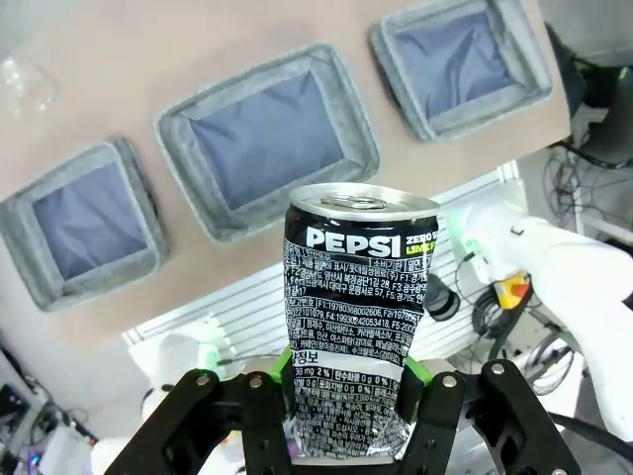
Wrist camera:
From where this photo was taken, how far away is the crushed black-silver can at pixel 355,287?
Options: 6.2 in | 4.0 in | 9.6 in | 14.8 in
-> 4.0 in
What's the z-distance of the surface at 503,184 from the camera?
Options: 15.8 in | 7.9 in | 31.5 in | 4.0 in
-> 31.5 in
what's the real distance the crushed black-silver can at pixel 355,287 to the surface at 119,265
Options: 13.9 in | 39.4 in | 23.4 in
-> 23.4 in
Please compute the straight-line distance between the surface at 503,184 and the surface at 435,263.
Options: 21.4 in | 43.9 in | 10.4 in | 5.1 in
-> 10.4 in
What's the camera's distance to the surface at 537,353?
Options: 58.8 in | 34.5 in
-> 34.5 in
